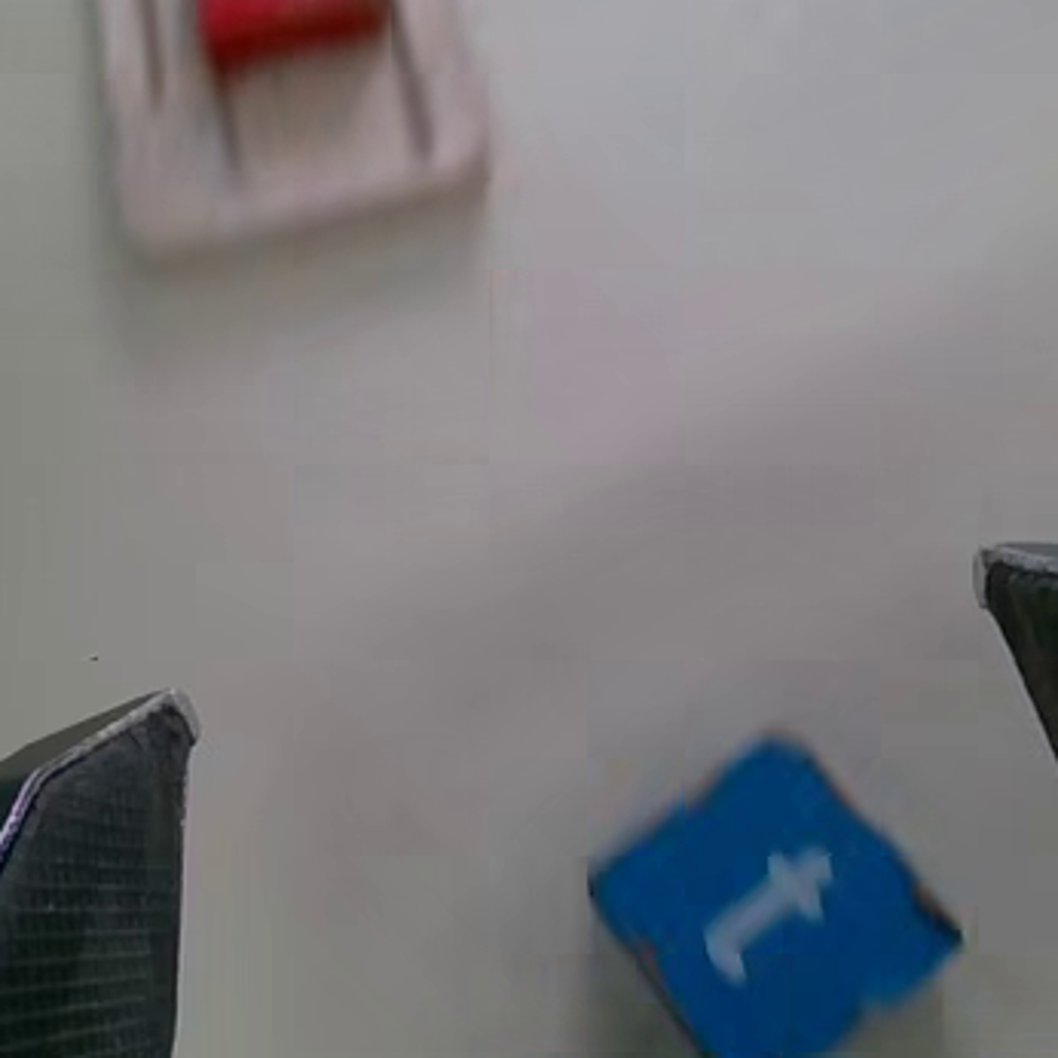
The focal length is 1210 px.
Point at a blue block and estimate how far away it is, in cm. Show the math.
Position in the image: (772, 915)
Opposite edges: (685, 804), (855, 1025)
Size in the image = sqrt((855 - 685)^2 + (1025 - 804)^2) = 279 px
Real size ≈ 3.0 cm
Depth = focal length * real size / size in the image = 1210 * 3.0 / 279 = 13.0 cm
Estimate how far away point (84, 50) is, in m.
0.213
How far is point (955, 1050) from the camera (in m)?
0.142
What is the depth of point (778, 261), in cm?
19.1
